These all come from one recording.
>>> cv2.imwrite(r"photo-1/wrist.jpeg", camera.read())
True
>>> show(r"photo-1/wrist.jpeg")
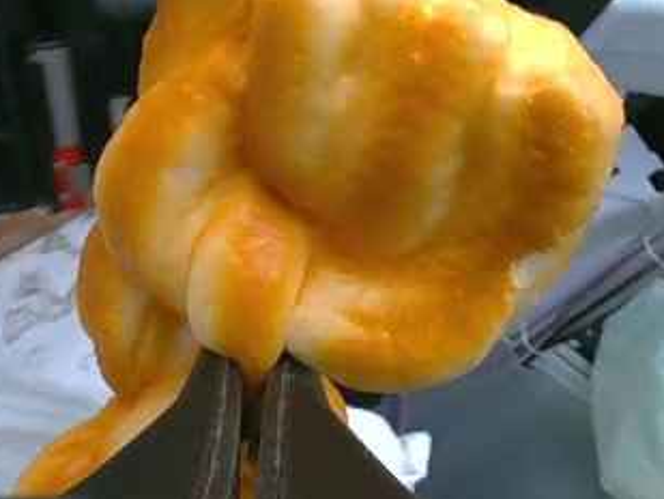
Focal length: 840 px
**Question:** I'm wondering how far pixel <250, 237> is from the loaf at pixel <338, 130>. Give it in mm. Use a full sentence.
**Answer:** Measured point to point, the loaf at pixel <338, 130> and pixel <250, 237> are 19 mm apart.

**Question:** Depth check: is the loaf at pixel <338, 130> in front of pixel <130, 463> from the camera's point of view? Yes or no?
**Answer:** No.

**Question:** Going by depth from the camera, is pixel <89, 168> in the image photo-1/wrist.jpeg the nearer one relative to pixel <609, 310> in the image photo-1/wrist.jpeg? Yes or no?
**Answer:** Yes.

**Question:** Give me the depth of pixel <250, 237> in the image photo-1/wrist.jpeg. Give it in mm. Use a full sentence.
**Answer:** The z-distance from the camera to pixel <250, 237> in the image photo-1/wrist.jpeg is 116 mm.

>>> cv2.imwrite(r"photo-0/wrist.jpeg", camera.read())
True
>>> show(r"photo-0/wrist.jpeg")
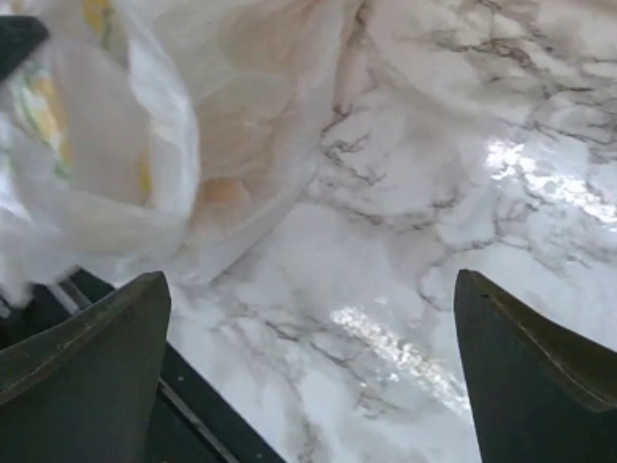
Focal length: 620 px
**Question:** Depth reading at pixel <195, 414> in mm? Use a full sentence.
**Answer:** Judging by eye, pixel <195, 414> is 476 mm from the camera.

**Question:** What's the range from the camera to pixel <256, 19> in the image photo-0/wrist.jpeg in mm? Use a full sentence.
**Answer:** The photo places pixel <256, 19> in the image photo-0/wrist.jpeg at a depth of 360 mm.

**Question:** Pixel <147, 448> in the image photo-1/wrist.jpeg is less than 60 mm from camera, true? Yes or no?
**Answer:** No.

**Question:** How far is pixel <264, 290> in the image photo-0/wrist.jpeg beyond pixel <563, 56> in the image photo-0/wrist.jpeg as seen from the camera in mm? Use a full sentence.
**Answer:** Relative to the camera, pixel <264, 290> in the image photo-0/wrist.jpeg is deeper than pixel <563, 56> in the image photo-0/wrist.jpeg by 95 mm.

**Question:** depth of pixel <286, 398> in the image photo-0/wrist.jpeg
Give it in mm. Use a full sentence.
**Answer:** Measured from the camera, pixel <286, 398> in the image photo-0/wrist.jpeg is 432 mm away.

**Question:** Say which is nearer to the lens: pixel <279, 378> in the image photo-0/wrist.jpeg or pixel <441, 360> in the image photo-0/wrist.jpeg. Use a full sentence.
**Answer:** Measured from the camera, the closer of pixel <279, 378> in the image photo-0/wrist.jpeg and pixel <441, 360> in the image photo-0/wrist.jpeg is pixel <441, 360> in the image photo-0/wrist.jpeg.

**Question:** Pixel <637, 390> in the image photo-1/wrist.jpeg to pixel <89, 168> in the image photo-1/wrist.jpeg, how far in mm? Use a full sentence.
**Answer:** Going straight from pixel <637, 390> in the image photo-1/wrist.jpeg to pixel <89, 168> in the image photo-1/wrist.jpeg covers 714 mm.

